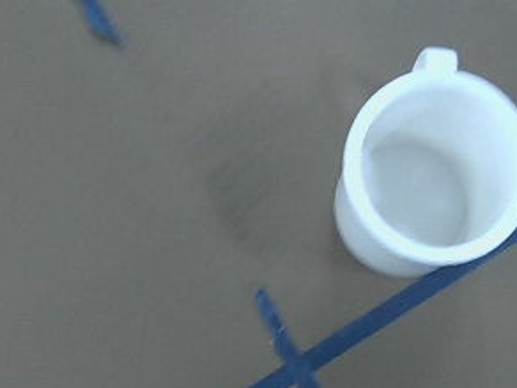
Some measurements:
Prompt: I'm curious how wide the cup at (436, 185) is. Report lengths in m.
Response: Somewhere near 0.095 m.

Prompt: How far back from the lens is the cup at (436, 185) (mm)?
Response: Estimated at 383 mm.

